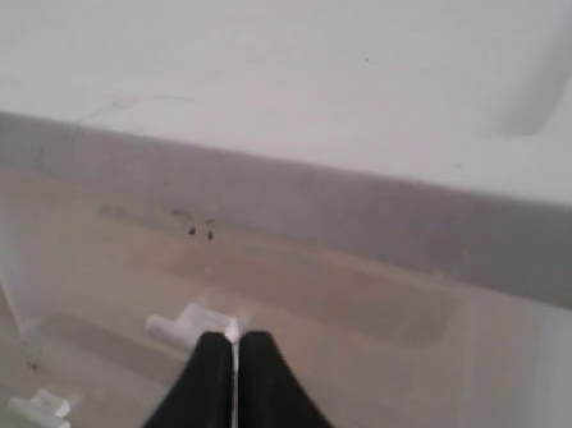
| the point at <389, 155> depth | 11.3 centimetres |
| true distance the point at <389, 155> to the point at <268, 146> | 2.3 centimetres |
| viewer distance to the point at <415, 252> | 11.0 centimetres |
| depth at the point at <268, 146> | 12.0 centimetres |
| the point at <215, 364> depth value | 10.0 centimetres |
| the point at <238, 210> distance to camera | 12.6 centimetres |
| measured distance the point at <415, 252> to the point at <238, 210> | 3.6 centimetres |
